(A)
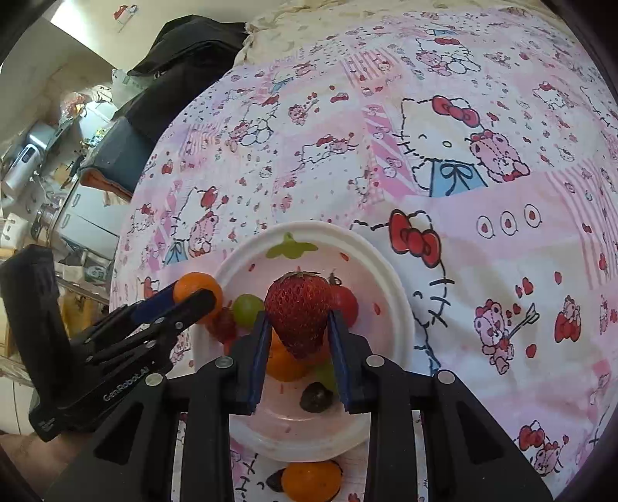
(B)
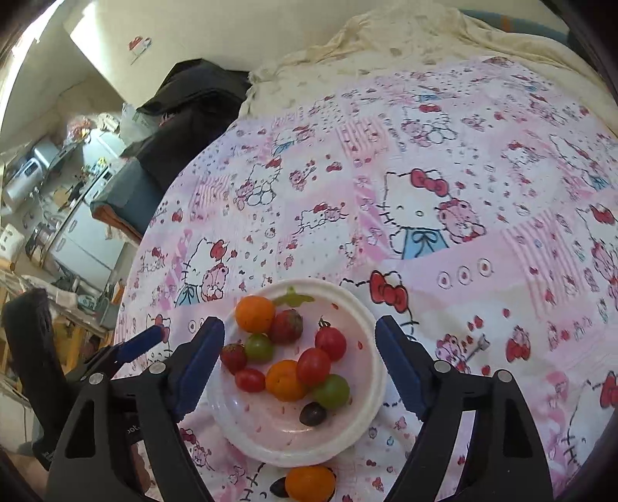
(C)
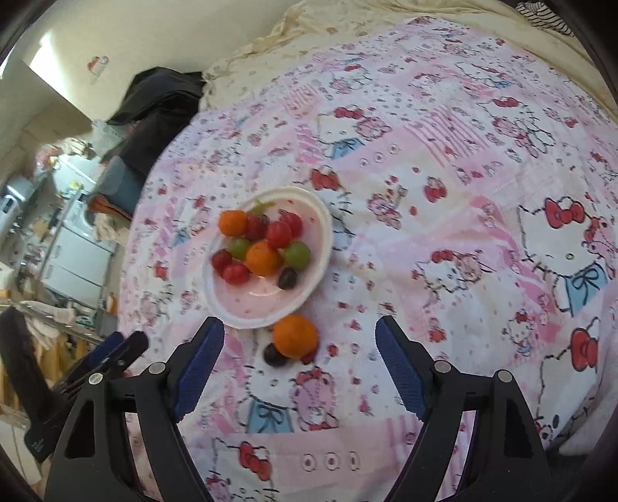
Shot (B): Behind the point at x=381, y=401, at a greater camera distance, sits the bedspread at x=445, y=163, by 9.9 cm.
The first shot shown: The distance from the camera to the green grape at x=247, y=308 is 19.8 cm.
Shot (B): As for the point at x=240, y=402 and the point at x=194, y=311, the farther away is the point at x=194, y=311.
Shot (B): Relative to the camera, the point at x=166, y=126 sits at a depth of 63.1 cm.
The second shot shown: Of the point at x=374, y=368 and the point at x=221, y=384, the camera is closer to the point at x=374, y=368.
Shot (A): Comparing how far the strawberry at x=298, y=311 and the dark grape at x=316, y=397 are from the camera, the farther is the dark grape.
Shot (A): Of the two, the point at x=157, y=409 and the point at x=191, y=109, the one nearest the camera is the point at x=157, y=409.
